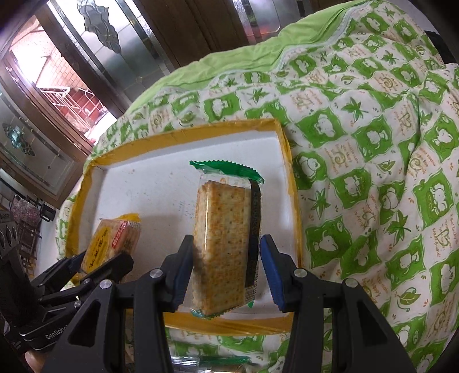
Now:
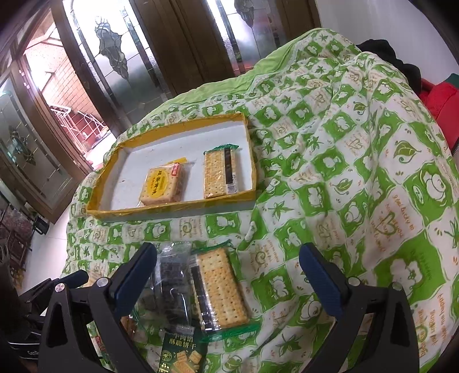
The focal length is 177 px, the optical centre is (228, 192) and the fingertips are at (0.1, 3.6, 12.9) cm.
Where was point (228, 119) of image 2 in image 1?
[250, 128]
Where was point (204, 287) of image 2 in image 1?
out of view
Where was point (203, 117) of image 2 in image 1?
[206, 122]
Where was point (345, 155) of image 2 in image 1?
[426, 251]
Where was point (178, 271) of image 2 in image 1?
out of view
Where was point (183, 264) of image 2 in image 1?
out of view
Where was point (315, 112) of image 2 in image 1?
[395, 141]
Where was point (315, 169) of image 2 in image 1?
[386, 273]
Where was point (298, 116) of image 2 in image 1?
[369, 141]
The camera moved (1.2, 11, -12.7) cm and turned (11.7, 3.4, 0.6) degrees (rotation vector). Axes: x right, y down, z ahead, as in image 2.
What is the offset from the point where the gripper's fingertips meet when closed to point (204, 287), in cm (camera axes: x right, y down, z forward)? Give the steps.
In image 1: out of view, so can't triangulate
Estimated depth: about 16.2 cm
Right of the camera: about -2.5 cm
Down from the camera: about 9.7 cm
Offset = (right, down, depth) - fingertips = (-2.5, 9.7, 16.2) - (0.1, 3.6, 12.9) = (-2.6, 6.1, 3.3) cm
Would closing now pinch that exact spot? no
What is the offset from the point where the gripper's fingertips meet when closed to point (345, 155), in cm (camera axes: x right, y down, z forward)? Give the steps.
In image 1: (426, 251)
Lens distortion: too large to triangulate
Estimated depth: about 19.0 cm
Right of the camera: about 15.2 cm
Down from the camera: about -4.8 cm
Offset = (right, down, depth) - fingertips = (15.2, -4.8, 19.0) - (0.1, 3.6, 12.9) = (15.1, -8.4, 6.1) cm
Would closing now pinch that exact spot? no
